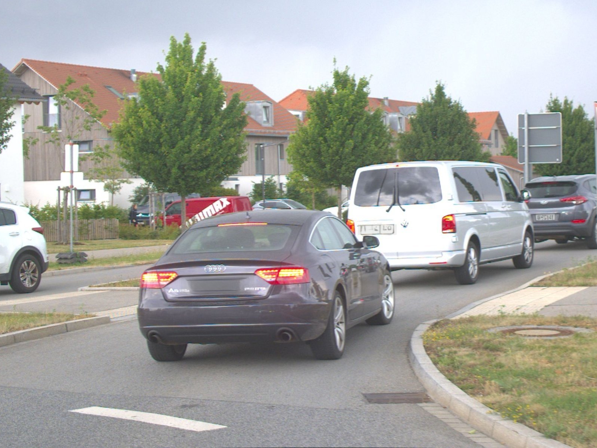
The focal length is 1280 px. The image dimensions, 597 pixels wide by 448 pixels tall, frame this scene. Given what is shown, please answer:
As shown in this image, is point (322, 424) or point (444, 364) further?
point (444, 364)

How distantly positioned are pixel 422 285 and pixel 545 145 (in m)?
53.7

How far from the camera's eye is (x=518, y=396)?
30.0 ft

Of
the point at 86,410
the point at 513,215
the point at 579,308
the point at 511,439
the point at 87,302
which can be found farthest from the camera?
the point at 513,215

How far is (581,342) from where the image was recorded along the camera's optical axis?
11.8 meters

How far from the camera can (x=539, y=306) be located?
15772 mm

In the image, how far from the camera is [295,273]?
1104 cm

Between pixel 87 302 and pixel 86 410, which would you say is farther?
pixel 87 302

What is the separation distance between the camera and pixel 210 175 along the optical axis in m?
40.8

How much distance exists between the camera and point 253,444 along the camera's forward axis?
8003 mm

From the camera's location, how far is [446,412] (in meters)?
9.11

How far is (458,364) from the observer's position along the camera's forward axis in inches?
418

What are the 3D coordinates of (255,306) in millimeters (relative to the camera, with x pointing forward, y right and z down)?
(10946, -371, 700)

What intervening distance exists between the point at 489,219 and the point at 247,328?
999 cm

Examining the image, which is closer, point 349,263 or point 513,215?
point 349,263

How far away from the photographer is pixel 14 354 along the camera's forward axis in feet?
43.3

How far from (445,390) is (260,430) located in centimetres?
179

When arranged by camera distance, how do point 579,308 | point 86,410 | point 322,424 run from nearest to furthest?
point 322,424 < point 86,410 < point 579,308

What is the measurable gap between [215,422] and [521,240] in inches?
542

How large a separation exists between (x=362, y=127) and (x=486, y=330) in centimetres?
3907

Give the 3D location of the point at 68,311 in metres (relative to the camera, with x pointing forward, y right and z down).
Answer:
(17.37, -3.12, 1.17)

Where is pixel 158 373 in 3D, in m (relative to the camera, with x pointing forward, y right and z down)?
(11.67, -1.28, 1.35)

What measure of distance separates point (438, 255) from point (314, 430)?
11.1m
